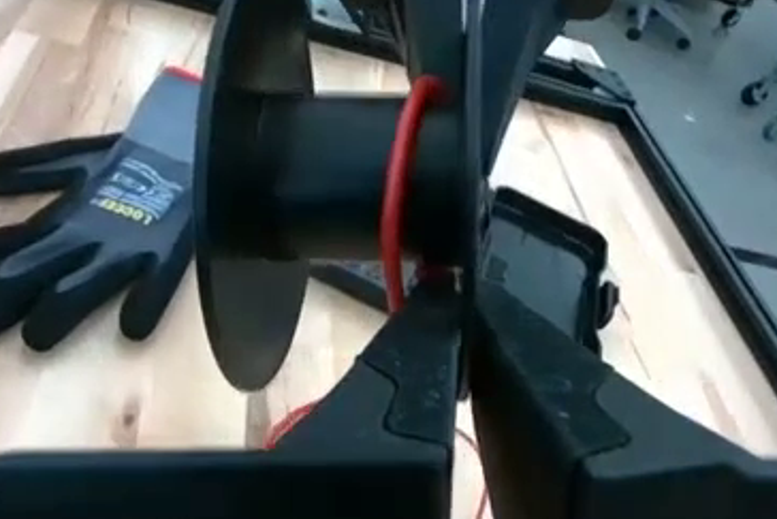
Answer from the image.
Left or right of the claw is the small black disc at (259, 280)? Left
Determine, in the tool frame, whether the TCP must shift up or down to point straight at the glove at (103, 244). Down
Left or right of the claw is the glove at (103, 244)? Left
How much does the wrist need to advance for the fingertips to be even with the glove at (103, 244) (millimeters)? 217 millimeters
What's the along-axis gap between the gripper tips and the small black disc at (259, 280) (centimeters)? 2.1 centimeters
